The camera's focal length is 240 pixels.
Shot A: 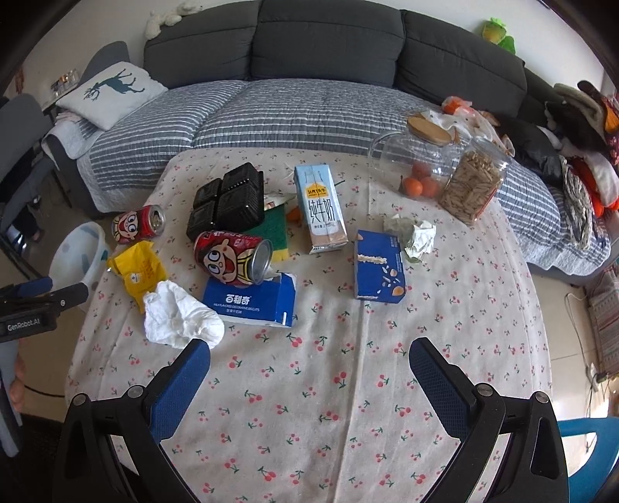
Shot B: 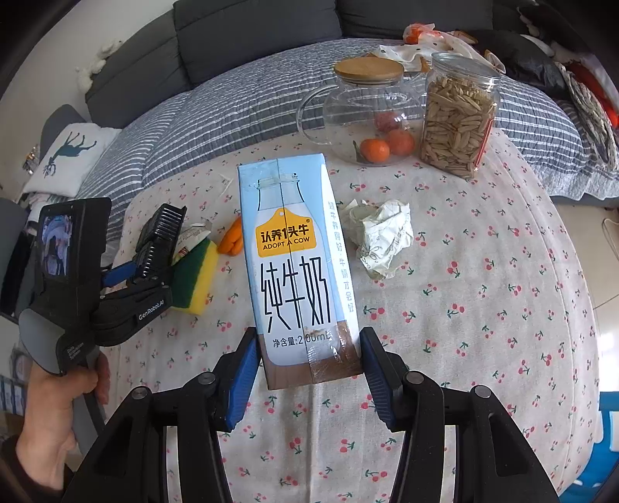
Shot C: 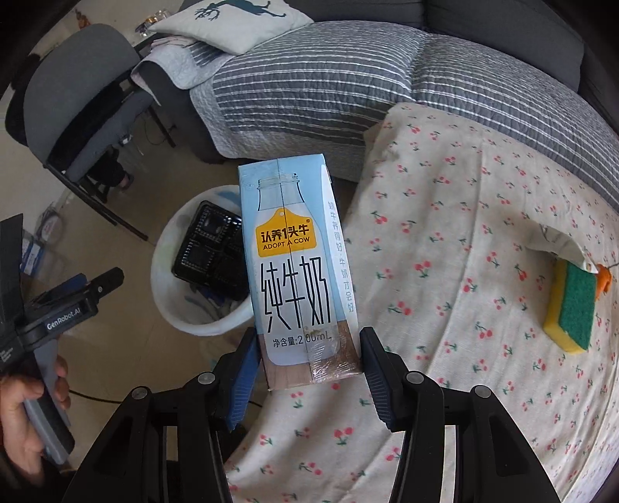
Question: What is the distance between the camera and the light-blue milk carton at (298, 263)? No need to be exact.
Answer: ~108 mm

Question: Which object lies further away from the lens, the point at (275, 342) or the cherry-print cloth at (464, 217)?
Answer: the cherry-print cloth at (464, 217)

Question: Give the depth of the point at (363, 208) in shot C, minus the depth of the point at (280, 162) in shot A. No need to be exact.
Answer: -191 mm

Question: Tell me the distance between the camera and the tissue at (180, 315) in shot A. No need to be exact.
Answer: ~224 mm

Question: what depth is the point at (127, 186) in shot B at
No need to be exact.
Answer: ~420 mm

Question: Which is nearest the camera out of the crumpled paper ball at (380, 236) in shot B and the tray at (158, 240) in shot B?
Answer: the crumpled paper ball

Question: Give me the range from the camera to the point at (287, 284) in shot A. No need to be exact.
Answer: ~277 mm

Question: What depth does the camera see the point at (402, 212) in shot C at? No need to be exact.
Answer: ~218 mm

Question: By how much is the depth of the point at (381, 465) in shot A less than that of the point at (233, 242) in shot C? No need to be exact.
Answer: 152 mm

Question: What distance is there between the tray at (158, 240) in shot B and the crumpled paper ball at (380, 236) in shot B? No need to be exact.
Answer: ~234 mm

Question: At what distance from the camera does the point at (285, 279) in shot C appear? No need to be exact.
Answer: ~107 mm

